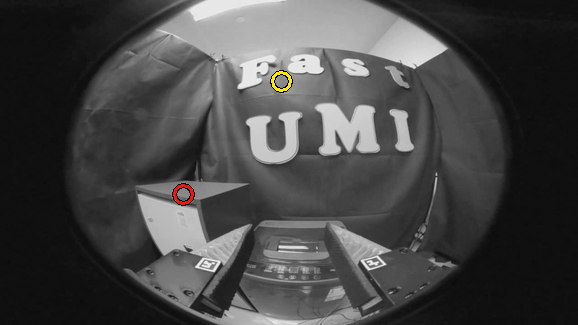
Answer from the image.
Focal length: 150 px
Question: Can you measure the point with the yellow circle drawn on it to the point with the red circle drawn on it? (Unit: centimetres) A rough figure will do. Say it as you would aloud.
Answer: eighty-three centimetres

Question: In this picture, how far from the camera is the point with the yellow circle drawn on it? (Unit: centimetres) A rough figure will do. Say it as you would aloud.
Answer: seventy-four centimetres

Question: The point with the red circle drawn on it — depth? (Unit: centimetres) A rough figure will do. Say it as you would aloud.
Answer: thirty-two centimetres

